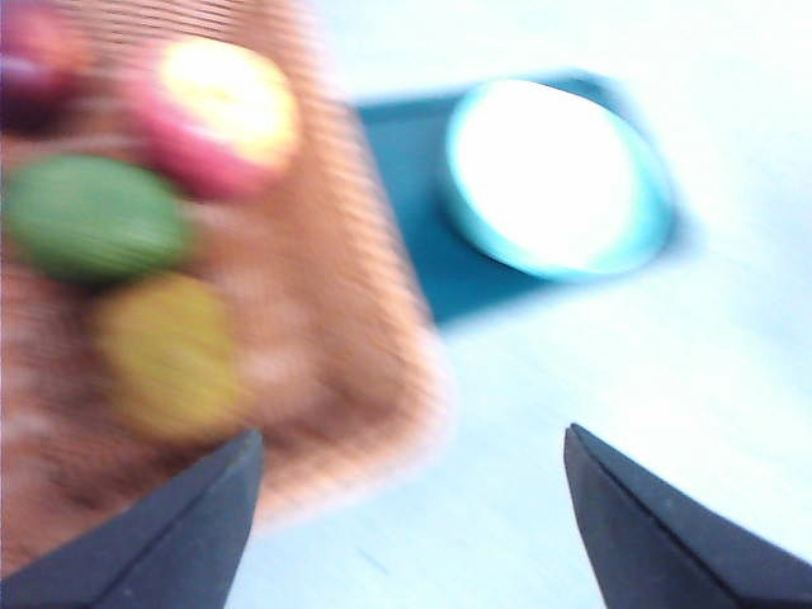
Measuring the golden oval fruit's sideways offset from the gripper along the camera's right-to-left axis, is it positive or negative?
Answer: positive
Measuring how far the golden oval fruit is from the dark red fruit at pixel x=33, y=62, with the tape's end hooked on the golden oval fruit, which way does the tape run across the photo: left or right?
Answer: left
To tow the dark red fruit at pixel x=33, y=62 toward the nearer side edge of the picture, do you pull it right?
Answer: no
